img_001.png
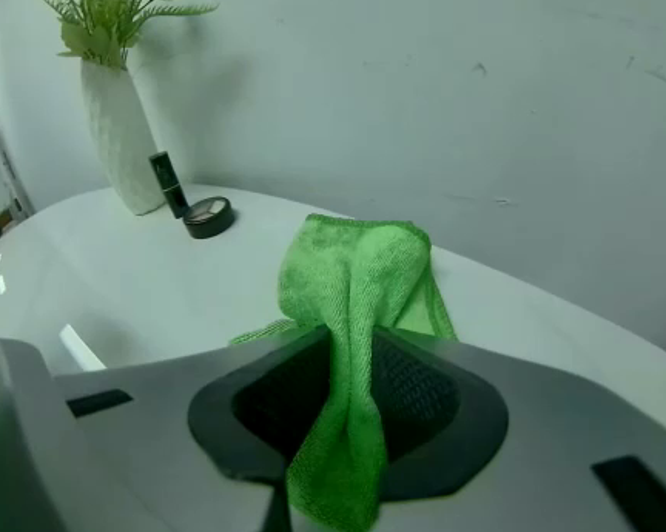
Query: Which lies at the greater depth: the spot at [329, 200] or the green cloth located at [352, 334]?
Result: the spot at [329, 200]
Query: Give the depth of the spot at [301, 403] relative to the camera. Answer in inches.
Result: 3.6 inches
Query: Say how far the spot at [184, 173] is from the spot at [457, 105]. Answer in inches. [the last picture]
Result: 14.7 inches
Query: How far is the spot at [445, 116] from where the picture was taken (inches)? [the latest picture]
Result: 6.3 inches
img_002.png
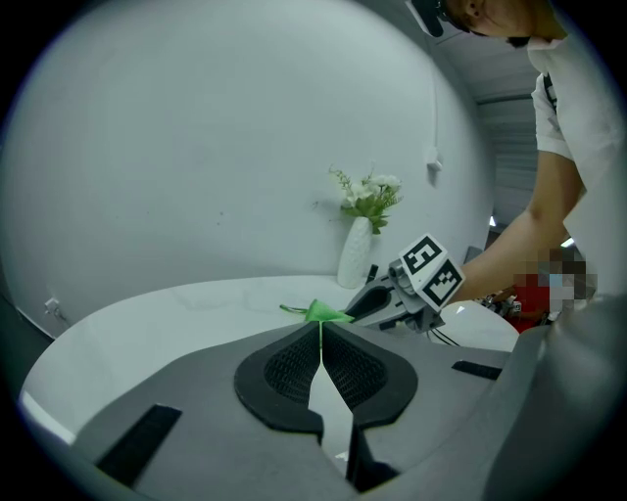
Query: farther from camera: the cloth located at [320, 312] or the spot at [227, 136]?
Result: the spot at [227, 136]
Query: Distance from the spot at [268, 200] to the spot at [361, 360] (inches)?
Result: 15.0 inches
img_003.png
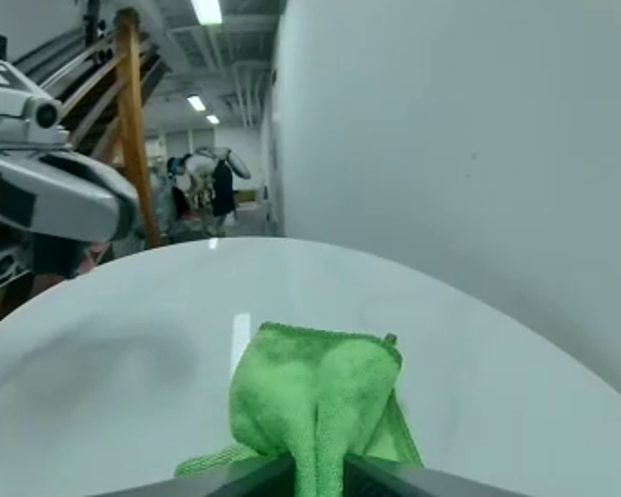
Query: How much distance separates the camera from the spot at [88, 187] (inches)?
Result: 4.9 inches
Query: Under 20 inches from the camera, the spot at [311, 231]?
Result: nope
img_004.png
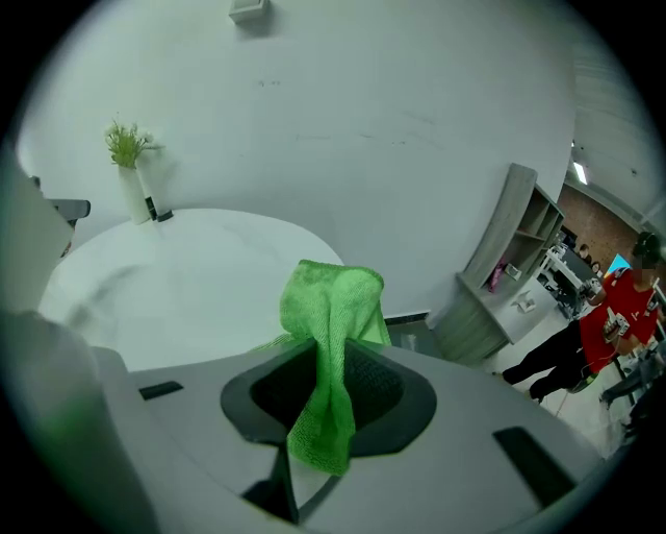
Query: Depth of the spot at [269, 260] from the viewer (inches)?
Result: 8.0 inches
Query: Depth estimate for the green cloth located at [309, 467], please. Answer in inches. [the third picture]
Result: 3.3 inches
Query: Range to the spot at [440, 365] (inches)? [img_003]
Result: 6.4 inches
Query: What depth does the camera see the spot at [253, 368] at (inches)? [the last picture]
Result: 2.4 inches
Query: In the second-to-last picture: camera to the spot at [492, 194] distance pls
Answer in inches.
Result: 11.3 inches
